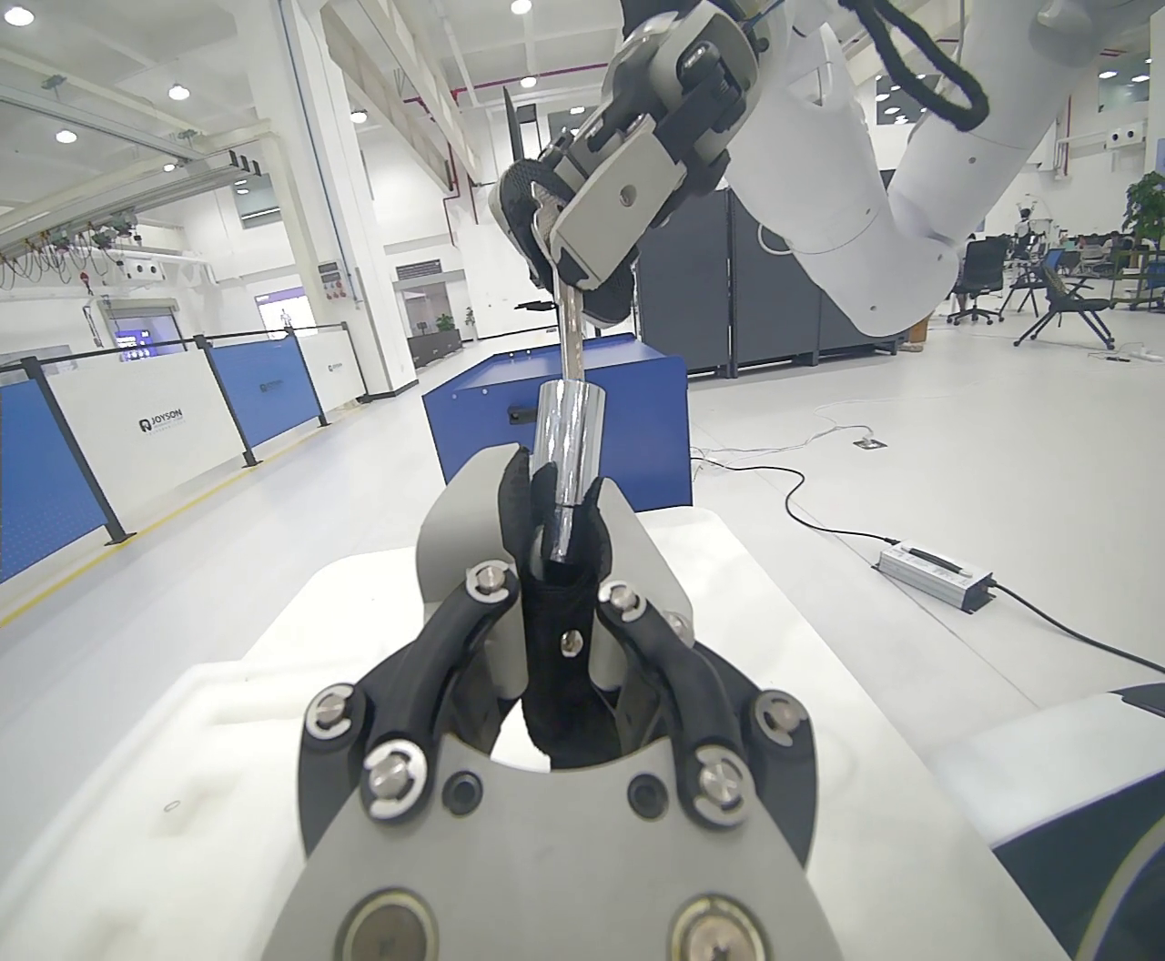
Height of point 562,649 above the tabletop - 20.7 centimetres
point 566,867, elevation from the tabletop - 22.4 centimetres
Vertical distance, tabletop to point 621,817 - 22.4 centimetres
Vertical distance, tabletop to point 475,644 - 23.0 centimetres
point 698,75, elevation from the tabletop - 35.0 centimetres
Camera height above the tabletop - 28.6 centimetres
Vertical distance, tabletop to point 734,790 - 22.4 centimetres
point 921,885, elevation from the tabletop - 0.0 centimetres
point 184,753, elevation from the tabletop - 0.0 centimetres
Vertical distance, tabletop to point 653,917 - 22.2 centimetres
